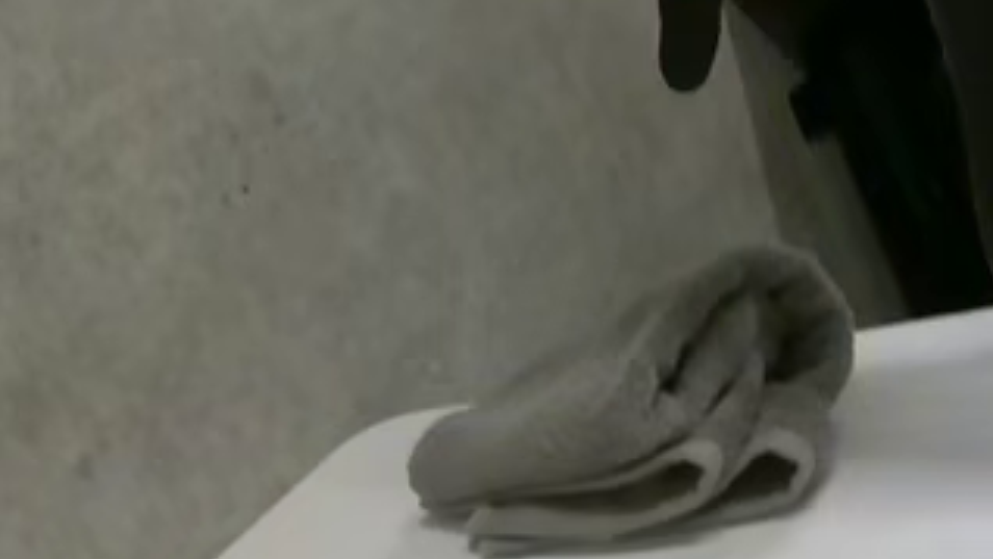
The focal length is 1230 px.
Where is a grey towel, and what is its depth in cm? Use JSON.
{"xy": [651, 413], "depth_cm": 56.8}
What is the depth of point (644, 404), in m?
0.569
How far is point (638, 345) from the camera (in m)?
0.585
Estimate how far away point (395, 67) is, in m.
1.113
